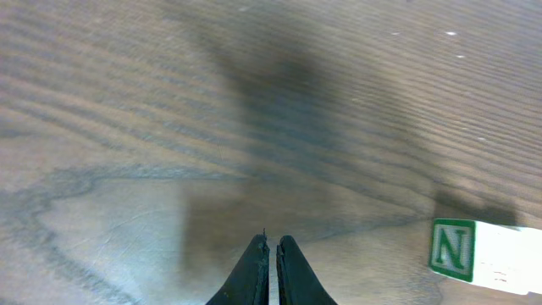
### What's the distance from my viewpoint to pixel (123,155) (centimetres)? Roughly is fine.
Close to 14 centimetres.

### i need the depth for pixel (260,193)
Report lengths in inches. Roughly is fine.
6 inches, roughly.

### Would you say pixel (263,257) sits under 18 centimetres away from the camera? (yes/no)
yes

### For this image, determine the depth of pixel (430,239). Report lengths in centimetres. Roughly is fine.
About 16 centimetres from the camera.

